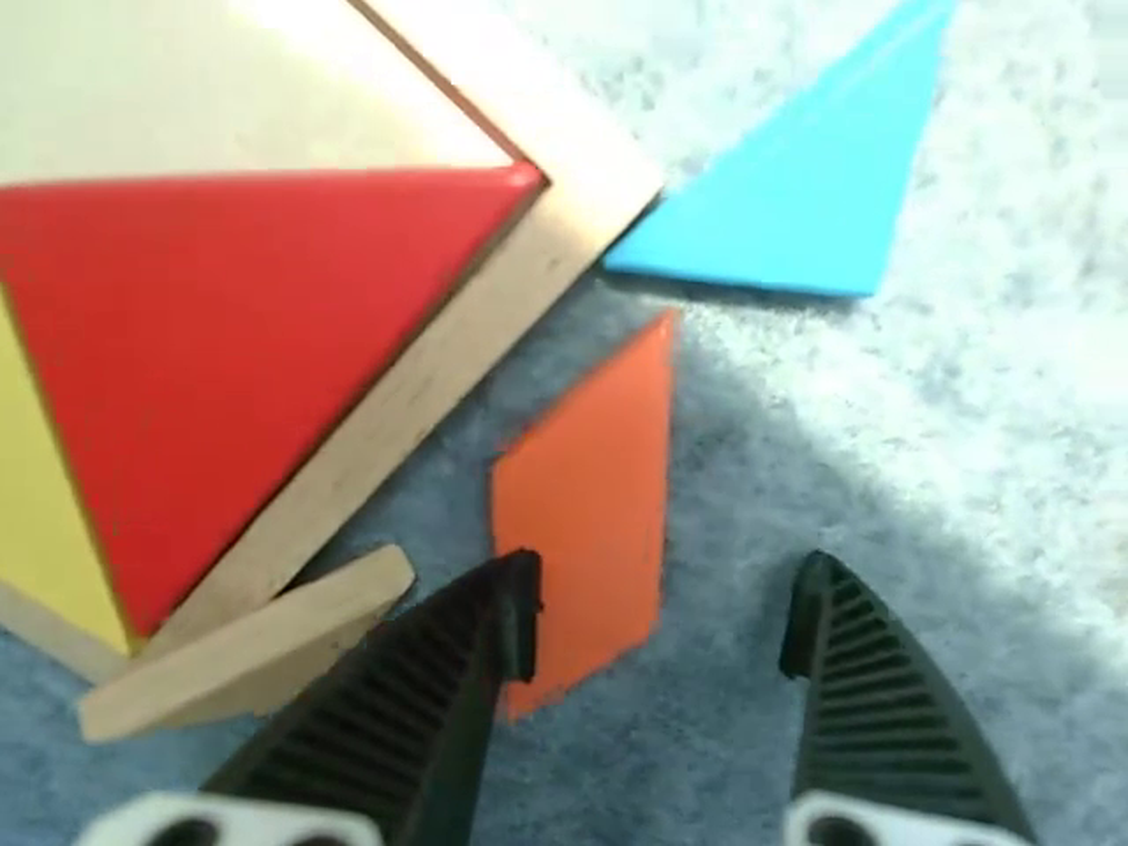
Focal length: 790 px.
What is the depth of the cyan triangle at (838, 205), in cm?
9.7
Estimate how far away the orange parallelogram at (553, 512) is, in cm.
12.1
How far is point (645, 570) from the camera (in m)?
0.122
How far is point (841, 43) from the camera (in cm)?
9.6
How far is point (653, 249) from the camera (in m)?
0.097
